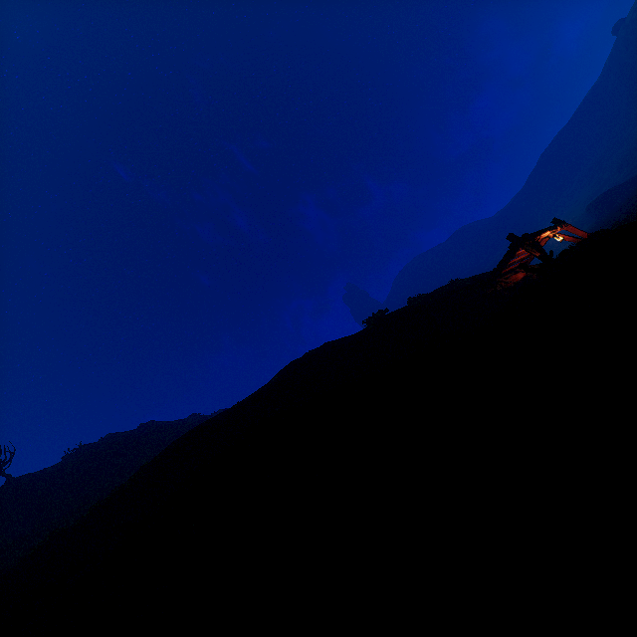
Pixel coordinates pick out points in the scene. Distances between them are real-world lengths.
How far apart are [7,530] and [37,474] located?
17.5ft

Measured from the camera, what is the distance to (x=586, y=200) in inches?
2549

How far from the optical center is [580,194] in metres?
74.5

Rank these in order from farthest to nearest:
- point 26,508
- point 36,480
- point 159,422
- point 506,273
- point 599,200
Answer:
point 599,200
point 159,422
point 36,480
point 26,508
point 506,273

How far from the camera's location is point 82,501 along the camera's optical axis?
71.3 ft

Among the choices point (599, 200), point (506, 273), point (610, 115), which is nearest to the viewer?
point (506, 273)

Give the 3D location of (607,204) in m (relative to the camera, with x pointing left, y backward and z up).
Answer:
(-42.92, -47.28, 16.92)

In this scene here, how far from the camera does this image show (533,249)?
37.3 ft

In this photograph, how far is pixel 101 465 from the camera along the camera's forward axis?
2641 cm

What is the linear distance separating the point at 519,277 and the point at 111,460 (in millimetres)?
32367

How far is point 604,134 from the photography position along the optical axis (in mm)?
78188

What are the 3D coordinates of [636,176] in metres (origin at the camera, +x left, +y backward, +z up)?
(-45.68, -45.75, 20.37)

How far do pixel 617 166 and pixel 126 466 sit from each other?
8874 cm

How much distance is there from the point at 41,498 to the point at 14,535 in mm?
2937

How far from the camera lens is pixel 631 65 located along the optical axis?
67062mm

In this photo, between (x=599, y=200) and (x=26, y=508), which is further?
(x=599, y=200)

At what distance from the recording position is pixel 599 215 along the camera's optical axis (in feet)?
160

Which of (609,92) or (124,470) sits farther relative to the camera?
(609,92)

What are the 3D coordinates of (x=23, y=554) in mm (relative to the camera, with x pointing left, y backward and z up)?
(12320, -13297, -9869)

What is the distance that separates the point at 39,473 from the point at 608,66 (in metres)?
129

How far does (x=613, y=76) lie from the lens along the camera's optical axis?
241 feet

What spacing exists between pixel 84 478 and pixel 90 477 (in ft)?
1.41
